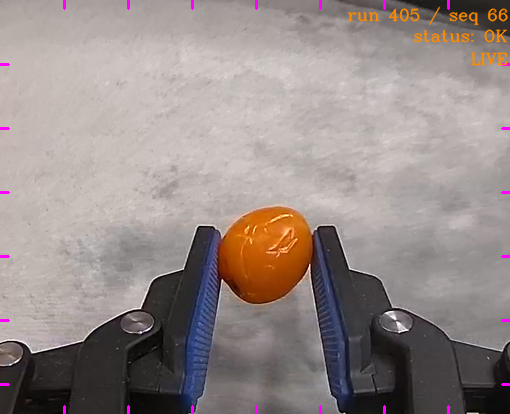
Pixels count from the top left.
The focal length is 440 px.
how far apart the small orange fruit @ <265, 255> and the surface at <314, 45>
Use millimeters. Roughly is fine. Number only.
166
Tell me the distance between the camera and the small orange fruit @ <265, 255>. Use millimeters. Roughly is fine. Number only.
113
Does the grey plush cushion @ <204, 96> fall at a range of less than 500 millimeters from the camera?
yes
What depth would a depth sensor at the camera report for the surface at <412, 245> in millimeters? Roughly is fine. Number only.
179
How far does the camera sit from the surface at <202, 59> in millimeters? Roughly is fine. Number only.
217
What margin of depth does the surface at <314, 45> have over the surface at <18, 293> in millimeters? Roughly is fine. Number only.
98
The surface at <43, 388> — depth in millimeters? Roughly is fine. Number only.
70
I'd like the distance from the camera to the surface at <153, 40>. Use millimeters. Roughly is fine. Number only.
219
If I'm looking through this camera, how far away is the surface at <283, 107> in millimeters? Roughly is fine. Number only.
208
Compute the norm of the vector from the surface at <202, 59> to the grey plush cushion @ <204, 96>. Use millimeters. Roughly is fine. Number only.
27
